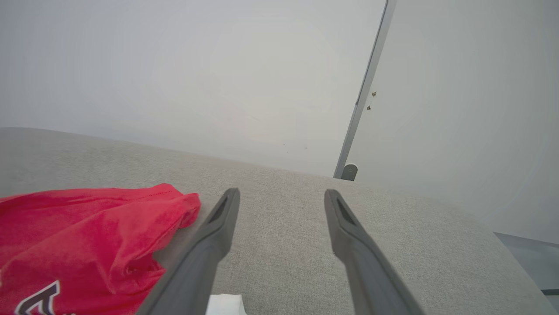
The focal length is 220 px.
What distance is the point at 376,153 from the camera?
62.8cm

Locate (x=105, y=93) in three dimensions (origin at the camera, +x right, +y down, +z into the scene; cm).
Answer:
(-45.7, -16.9, 55.4)

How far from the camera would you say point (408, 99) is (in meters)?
0.538

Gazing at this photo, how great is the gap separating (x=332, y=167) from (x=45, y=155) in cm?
62.6

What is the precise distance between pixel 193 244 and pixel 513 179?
91.4 centimetres

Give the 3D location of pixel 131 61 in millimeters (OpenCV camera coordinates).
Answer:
(-359, -232, 511)

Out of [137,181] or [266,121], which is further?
[266,121]

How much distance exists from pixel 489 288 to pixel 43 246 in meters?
0.461

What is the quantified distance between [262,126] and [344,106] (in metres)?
0.216

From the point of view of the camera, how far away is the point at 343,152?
23.99 inches

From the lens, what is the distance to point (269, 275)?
221 mm

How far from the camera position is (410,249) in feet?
0.912

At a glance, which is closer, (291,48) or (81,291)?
(81,291)

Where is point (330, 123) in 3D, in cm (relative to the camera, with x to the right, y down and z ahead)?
(13.5, -8.6, 55.3)

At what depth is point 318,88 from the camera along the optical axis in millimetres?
514

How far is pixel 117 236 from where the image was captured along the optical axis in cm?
17.8

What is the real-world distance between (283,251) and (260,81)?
0.399 metres

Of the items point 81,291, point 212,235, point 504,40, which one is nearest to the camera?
point 212,235

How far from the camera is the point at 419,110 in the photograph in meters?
0.550

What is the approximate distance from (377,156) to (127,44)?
717 millimetres

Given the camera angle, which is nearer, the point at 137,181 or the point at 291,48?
the point at 137,181

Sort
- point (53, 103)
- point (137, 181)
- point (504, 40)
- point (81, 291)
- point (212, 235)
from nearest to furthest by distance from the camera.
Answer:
point (212, 235) < point (81, 291) < point (137, 181) < point (504, 40) < point (53, 103)

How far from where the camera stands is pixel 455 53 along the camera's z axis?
0.474m
